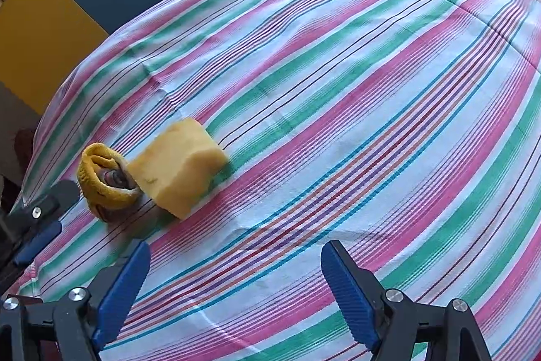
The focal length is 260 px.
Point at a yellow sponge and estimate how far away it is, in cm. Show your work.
Position in the image: (173, 170)
Opposite edges: (150, 196), (211, 139)
Size in the image = sqrt((211 - 150)^2 + (196 - 139)^2) = 83 px
Real size ≈ 6.3 cm
Distance = focal length * real size / size in the image = 260 * 6.3 / 83 = 19.7 cm
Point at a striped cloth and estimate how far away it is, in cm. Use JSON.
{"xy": [378, 86], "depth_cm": 16.8}
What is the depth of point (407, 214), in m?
0.129
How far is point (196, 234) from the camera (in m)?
0.192
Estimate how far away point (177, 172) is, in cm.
17.9
